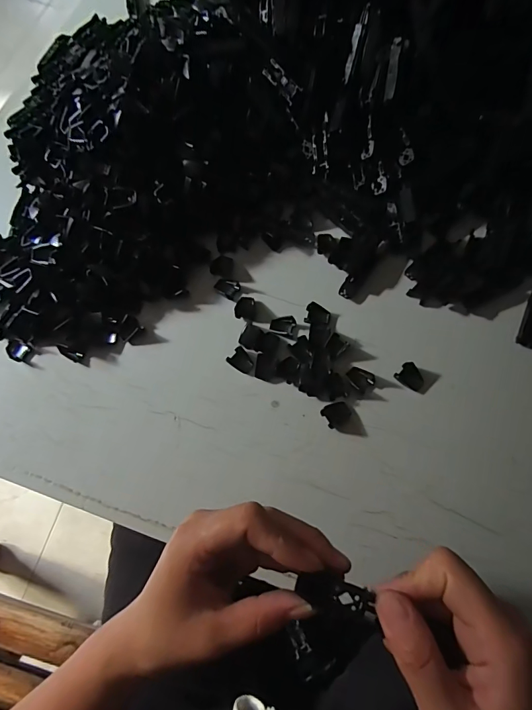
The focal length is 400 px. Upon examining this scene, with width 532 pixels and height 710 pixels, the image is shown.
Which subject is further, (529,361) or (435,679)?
(529,361)

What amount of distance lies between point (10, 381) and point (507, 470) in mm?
444

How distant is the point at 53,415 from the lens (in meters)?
0.361

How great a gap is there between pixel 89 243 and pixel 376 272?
0.897 feet

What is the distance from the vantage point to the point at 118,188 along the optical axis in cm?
36.7

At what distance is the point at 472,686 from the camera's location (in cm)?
17.3

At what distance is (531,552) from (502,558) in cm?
2.4

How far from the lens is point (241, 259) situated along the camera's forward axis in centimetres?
40.7

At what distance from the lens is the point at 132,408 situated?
365mm

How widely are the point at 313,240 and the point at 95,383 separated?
0.835 feet

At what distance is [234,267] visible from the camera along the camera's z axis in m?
0.405

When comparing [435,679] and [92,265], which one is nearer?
[435,679]

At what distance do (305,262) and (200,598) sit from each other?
0.995 feet

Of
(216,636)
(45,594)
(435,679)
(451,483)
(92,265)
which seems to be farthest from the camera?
(45,594)

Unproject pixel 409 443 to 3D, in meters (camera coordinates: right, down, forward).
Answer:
(0.123, 0.076, 0.343)

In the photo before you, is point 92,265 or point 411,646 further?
point 92,265

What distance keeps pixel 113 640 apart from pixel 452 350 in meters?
0.335

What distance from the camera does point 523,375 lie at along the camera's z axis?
0.353m

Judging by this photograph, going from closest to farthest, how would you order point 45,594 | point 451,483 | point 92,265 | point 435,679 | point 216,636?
point 435,679 < point 216,636 < point 451,483 < point 92,265 < point 45,594

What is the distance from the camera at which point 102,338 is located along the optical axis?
1.233ft

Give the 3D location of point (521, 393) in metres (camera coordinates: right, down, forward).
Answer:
(0.223, 0.033, 0.349)

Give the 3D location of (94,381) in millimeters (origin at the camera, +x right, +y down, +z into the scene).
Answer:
(-160, 24, 373)

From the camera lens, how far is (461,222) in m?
0.399
